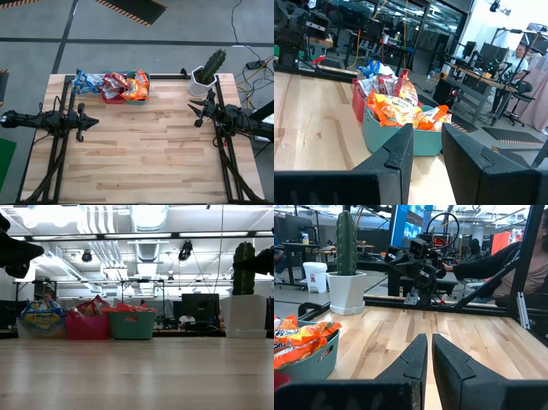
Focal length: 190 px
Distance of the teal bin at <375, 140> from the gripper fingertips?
27.4 cm.
